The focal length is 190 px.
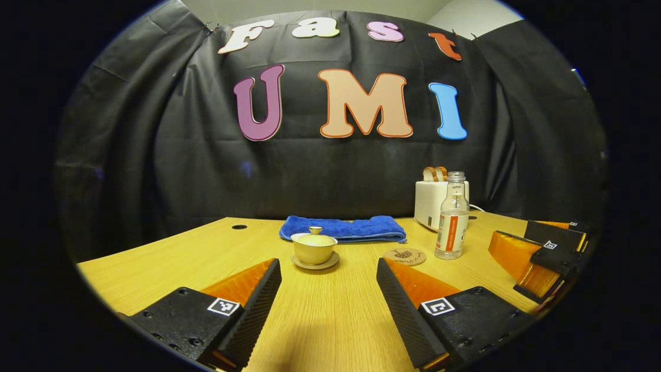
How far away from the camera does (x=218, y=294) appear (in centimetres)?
8.0

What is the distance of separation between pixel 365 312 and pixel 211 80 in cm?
105.2

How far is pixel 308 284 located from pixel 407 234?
0.34 meters

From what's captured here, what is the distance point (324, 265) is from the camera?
30.7 centimetres

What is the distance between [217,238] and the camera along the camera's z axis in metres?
0.43

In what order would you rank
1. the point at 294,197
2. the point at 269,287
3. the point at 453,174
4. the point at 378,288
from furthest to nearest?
the point at 294,197 → the point at 453,174 → the point at 378,288 → the point at 269,287

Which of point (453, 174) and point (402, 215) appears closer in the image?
point (453, 174)

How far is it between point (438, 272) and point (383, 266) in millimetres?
209

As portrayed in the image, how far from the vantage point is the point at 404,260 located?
0.32 metres

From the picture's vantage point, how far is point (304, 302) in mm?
207

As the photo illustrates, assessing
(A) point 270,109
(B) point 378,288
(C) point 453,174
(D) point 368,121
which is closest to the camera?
(B) point 378,288

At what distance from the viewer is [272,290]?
0.372ft

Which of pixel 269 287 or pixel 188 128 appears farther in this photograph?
pixel 188 128

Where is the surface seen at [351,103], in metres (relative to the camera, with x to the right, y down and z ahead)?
(0.075, -0.328, 0.601)

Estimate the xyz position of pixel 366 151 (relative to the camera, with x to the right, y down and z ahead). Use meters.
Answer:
(0.126, -0.135, 0.639)

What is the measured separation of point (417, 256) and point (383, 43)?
3.060 feet

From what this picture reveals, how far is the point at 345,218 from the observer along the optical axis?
68.5cm

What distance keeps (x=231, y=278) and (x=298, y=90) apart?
69.6cm

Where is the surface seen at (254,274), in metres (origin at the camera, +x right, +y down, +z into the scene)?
(-0.055, 0.073, 0.113)

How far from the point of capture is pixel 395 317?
0.285 feet

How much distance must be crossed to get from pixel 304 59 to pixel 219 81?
40.8 centimetres

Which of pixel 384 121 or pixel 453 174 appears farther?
pixel 384 121

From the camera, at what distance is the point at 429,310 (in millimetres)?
62
